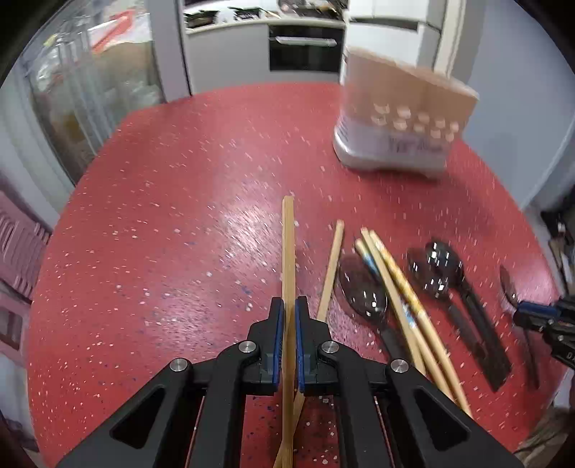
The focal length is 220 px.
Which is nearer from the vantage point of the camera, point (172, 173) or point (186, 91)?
point (172, 173)

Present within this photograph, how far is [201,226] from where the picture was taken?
0.743 ft

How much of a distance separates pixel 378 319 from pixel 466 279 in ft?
0.40

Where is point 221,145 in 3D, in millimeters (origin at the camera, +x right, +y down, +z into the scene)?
(-108, -156, 311)

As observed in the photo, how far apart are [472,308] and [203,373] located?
0.25m

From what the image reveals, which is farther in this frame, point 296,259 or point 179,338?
point 296,259

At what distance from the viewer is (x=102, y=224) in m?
0.23

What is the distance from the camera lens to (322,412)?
0.14 metres

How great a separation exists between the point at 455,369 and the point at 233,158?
37.0cm

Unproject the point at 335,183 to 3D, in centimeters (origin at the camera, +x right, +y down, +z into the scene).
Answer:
(5.6, -7.6, 26.3)

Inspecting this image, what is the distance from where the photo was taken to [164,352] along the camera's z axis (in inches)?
6.11

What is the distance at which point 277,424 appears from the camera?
129mm

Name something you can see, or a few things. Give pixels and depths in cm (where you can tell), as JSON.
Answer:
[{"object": "wooden chopstick", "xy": [288, 248]}, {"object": "red speckled table", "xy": [180, 223], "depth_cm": 22.9}, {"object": "oven", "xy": [306, 47]}]

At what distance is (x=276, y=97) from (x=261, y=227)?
0.38 meters

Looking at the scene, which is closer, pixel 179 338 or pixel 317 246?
pixel 179 338

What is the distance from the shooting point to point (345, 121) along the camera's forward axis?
22.9cm

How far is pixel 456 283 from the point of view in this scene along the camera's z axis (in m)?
0.18

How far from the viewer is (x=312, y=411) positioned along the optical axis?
13.5 centimetres
